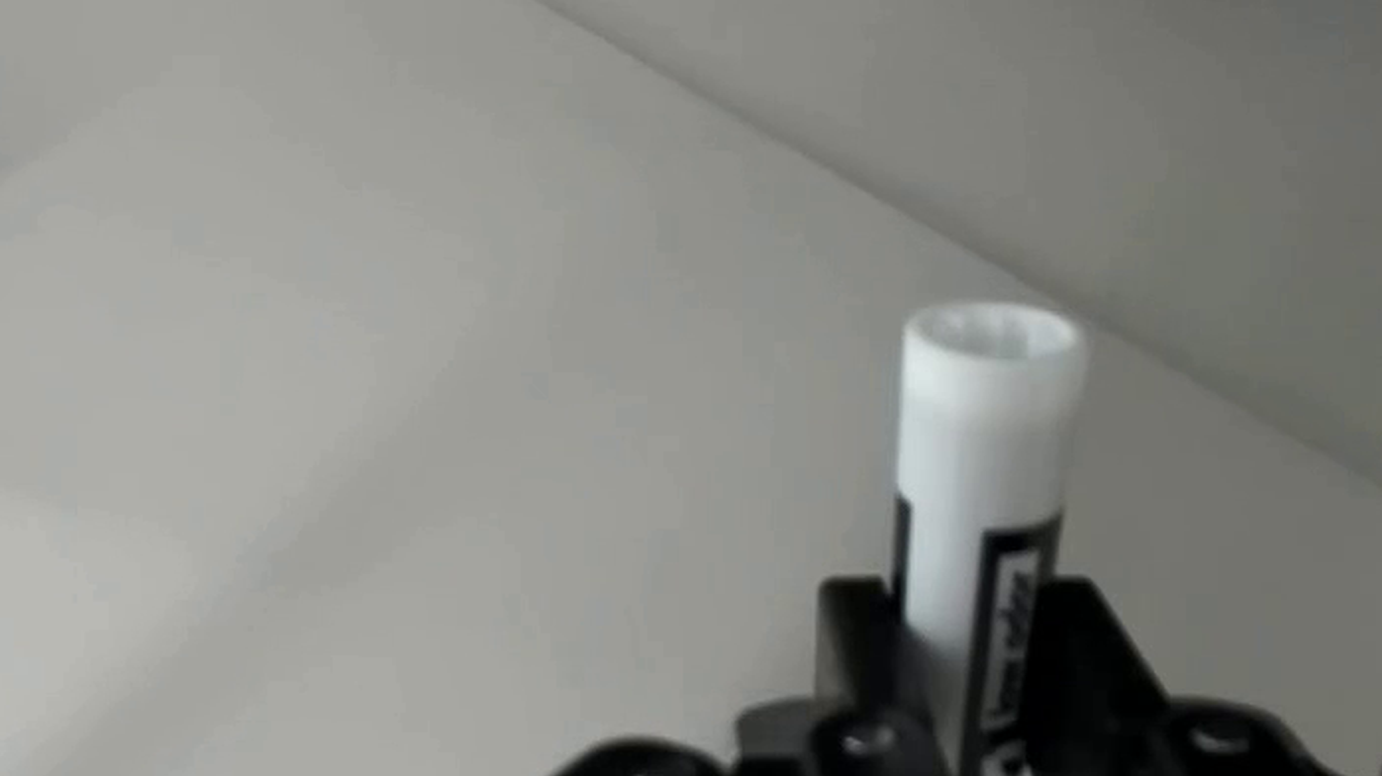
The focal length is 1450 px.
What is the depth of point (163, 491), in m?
0.256
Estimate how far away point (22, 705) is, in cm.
21.9
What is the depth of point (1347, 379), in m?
0.378
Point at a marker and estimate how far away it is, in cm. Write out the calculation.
Pixel: (990, 353)
Edges: (897, 556), (1044, 578)
Size in pixels = sqrt((1044 - 897)^2 + (578 - 556)^2) = 149 px
True size: about 1.5 cm
Distance from the camera = focal length * true size / size in pixels = 1450 * 1.5 / 149 = 14.6 cm
